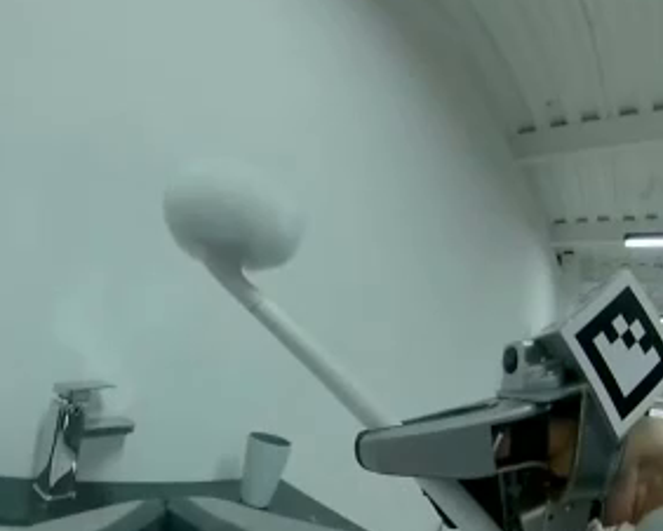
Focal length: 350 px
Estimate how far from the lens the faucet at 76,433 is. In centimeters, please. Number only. 39.6
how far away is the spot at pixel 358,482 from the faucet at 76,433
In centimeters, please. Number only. 97.1
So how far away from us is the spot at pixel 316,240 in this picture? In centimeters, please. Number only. 95.3
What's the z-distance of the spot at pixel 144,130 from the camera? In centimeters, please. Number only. 59.8
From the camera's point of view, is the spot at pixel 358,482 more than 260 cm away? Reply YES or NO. NO.
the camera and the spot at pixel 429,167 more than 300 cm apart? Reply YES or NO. NO.
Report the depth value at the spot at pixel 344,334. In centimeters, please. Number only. 102.8
